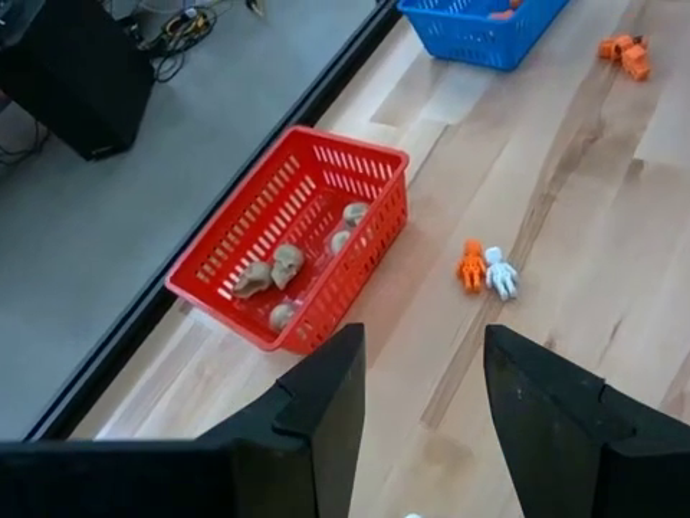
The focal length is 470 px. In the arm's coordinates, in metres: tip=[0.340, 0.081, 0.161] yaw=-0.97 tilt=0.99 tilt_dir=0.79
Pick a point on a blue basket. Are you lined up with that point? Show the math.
Blue basket: pixel (476, 41)
Where the gripper would land if lowered straight down: (496, 480)
Error right in the image: about 0.033 m, ignoring height (the point only appears left of the landing spot because of the viewpoint)
Error up in the image: about 0.324 m
Image right, in the arm's axes = (cos(yaw), sin(yaw)) = (cos(-0.97), sin(-0.97)) = (0.565, -0.825)
Image up, in the arm's axes = (-sin(yaw), cos(yaw)) = (0.825, 0.565)
Move = error right * image right + error up * image up = 0.033 * (0.565, -0.825) + 0.324 * (0.825, 0.565) = (0.286, 0.156) m
Target = tip + move = (0.340, 0.081) + (0.286, 0.156) = (0.626, 0.237) m
Distance to move = sqrt(0.286^2 + 0.156^2) = 0.326 m
Lined up (within 0.02 m)? 0.326 >= 0.02, so no
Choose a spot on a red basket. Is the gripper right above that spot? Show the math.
Red basket: pixel (324, 171)
Where the gripper would land if lowered straight down: (496, 480)
Error right in the image: about -0.102 m
Error up in the image: about 0.230 m
Image right, in the arm's axes = (cos(yaw), sin(yaw)) = (cos(-0.97), sin(-0.97)) = (0.565, -0.825)
Image up, in the arm's axes = (-sin(yaw), cos(yaw)) = (0.825, 0.565)
Move = error right * image right + error up * image up = -0.102 * (0.565, -0.825) + 0.230 * (0.825, 0.565) = (0.132, 0.214) m
Target = tip + move = (0.340, 0.081) + (0.132, 0.214) = (0.472, 0.295) m
Distance to move = sqrt(0.132^2 + 0.214^2) = 0.251 m
Lined up (within 0.02 m)? 0.251 >= 0.02, so no
